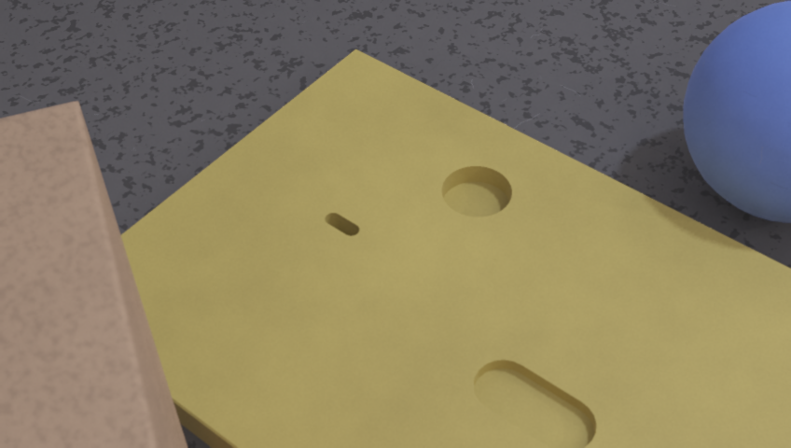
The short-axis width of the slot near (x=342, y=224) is 0.5 cm.
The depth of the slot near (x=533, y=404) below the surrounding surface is 0.4 cm.
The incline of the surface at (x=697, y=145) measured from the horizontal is 83°.
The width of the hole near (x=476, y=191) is 2.2 cm.
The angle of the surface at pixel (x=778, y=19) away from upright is 67°.
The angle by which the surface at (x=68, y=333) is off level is 0°.
